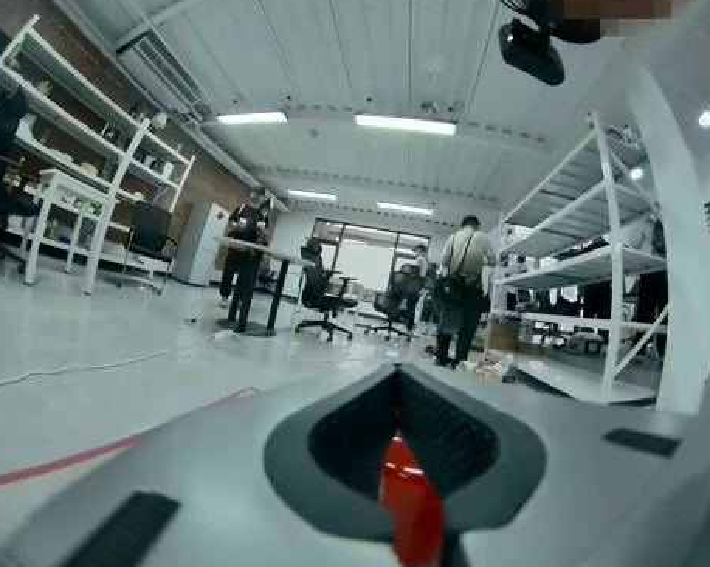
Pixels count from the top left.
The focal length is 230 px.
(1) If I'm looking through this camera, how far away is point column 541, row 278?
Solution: 168.4 cm
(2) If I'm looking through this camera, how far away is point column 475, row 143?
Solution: 253.8 cm
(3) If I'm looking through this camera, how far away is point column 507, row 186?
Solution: 328.6 cm
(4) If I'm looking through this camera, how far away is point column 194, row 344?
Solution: 135.0 cm
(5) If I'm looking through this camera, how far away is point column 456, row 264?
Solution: 196.7 cm
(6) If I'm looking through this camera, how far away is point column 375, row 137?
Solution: 303.4 cm
